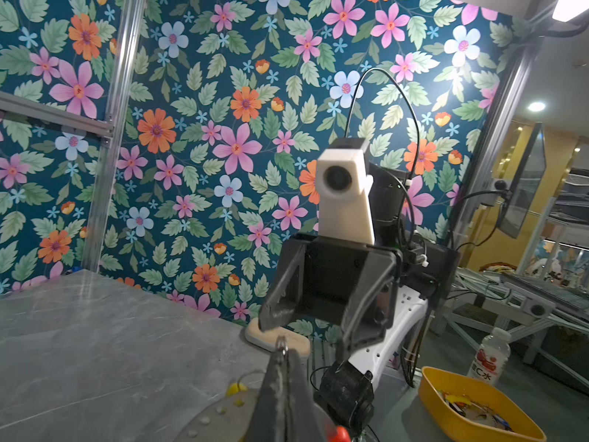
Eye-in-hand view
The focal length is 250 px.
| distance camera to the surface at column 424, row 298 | 48 cm |
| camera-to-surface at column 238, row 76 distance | 68 cm |
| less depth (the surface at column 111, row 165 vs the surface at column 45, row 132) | the surface at column 45, row 132 |
